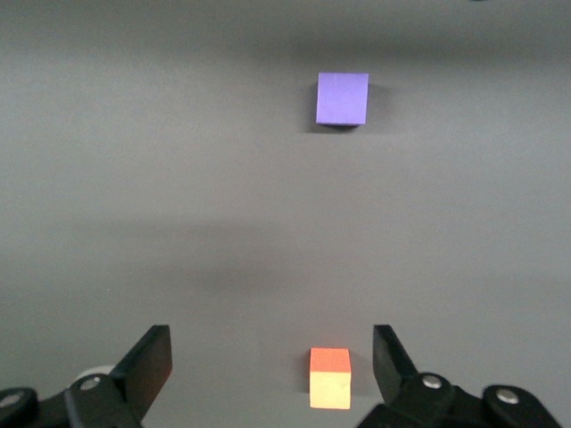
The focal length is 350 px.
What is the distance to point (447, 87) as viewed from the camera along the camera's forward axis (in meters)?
0.466

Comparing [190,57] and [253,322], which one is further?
[253,322]

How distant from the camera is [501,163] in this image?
479 mm

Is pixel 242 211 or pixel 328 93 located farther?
pixel 242 211

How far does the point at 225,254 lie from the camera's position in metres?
0.544

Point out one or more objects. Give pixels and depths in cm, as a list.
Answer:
- orange block (330, 379): 50.6 cm
- purple block (343, 99): 42.5 cm

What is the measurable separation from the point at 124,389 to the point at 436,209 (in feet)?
1.564

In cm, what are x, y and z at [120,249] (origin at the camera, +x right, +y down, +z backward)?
(-27.1, 5.5, -55.8)

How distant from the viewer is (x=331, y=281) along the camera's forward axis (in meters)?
0.537

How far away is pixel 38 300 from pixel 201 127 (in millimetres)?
420

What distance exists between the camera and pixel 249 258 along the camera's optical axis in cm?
54.1

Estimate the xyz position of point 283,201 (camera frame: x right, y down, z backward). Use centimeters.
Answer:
(-0.7, -2.1, -51.8)

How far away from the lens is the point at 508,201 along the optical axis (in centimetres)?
48.9

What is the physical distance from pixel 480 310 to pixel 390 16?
44.6 cm

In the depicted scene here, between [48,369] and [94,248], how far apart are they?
26.0 centimetres

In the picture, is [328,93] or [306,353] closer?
[328,93]

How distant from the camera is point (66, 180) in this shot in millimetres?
543

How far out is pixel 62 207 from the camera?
0.553 metres
